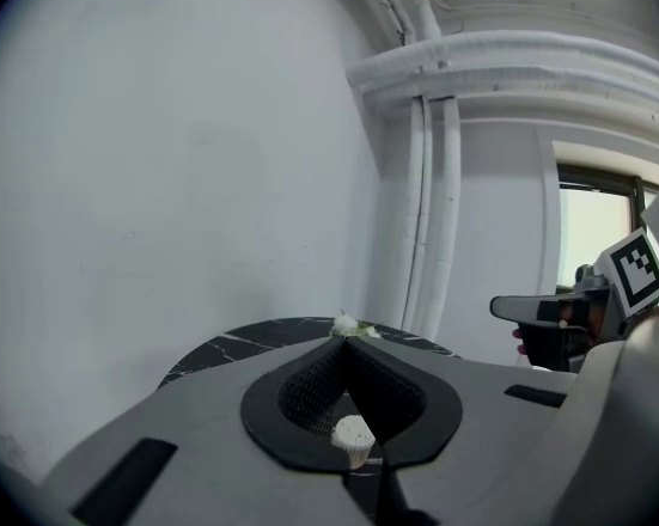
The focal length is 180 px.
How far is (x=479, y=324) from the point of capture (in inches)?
30.97

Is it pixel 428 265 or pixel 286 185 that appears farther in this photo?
pixel 428 265

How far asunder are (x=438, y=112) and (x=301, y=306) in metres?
1.31

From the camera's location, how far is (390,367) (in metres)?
0.07

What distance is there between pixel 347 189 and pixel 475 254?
0.77 metres

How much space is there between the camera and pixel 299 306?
2.483ft

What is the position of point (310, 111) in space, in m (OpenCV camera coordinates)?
(-0.086, -0.620, 0.601)

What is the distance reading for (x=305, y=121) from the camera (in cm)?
59.8

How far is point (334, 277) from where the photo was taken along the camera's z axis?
0.91 meters

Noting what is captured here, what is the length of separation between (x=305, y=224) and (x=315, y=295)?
1.076ft

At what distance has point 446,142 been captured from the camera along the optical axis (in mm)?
710

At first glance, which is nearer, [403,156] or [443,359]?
[443,359]

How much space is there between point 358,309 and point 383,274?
277mm

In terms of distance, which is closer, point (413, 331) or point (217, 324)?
point (217, 324)

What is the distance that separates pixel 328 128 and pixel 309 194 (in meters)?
0.34

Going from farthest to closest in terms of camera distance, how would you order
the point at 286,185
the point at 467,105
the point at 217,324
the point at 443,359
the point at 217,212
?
the point at 467,105 → the point at 286,185 → the point at 217,324 → the point at 217,212 → the point at 443,359

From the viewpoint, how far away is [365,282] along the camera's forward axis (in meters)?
1.17

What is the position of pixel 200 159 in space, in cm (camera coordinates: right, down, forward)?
(-34.7, -26.7, 38.0)

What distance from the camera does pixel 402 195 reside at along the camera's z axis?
1.03m

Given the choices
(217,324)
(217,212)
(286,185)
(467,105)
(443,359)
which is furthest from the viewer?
(467,105)

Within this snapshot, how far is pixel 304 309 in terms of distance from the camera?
782 millimetres

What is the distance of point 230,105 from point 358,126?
72.8cm

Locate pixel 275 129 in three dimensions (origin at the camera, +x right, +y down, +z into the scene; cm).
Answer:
(-19.1, -45.6, 51.9)
